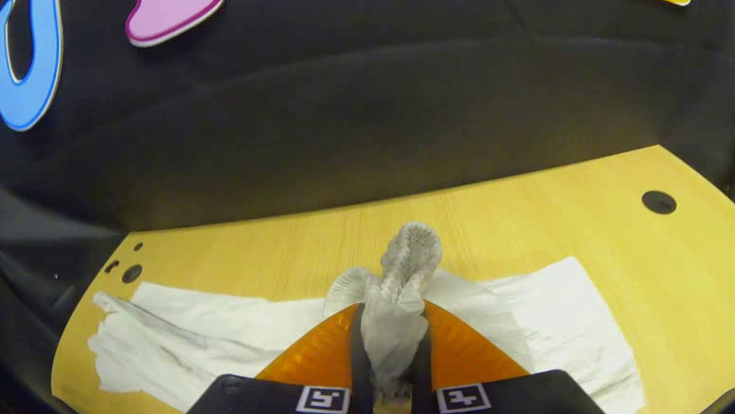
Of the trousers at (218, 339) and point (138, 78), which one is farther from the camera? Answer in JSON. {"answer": "trousers at (218, 339)"}
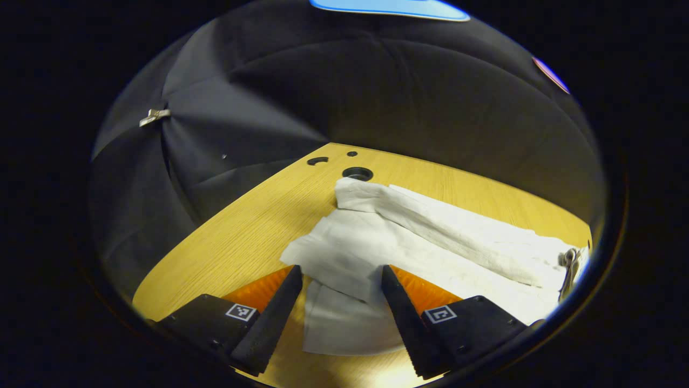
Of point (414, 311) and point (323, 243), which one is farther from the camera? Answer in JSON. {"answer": "point (323, 243)"}
